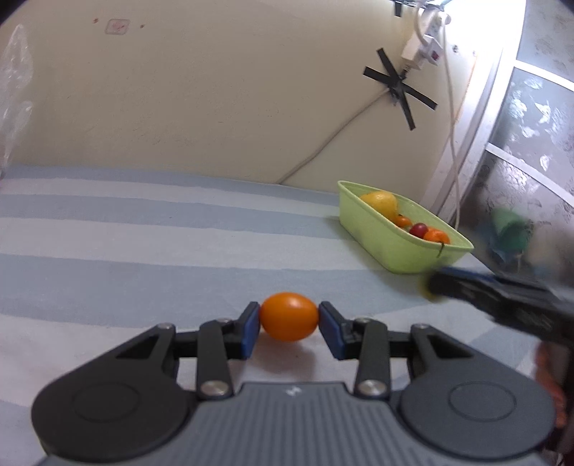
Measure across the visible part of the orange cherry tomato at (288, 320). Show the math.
True size ≈ 2.8 cm
Edges: (288, 292), (288, 341)
Apparent size = 341 − 292 = 49 px
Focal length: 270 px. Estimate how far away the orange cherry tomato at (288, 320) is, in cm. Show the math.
Depth = focal length × true size / apparent size = 270 × 2.8 / 49 = 15.4 cm
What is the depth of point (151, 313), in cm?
15.3
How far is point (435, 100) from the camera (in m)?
0.510
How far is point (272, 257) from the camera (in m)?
0.252
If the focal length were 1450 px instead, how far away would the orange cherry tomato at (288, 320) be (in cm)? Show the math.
Depth = focal length × true size / apparent size = 1450 × 2.8 / 49 = 82.9 cm
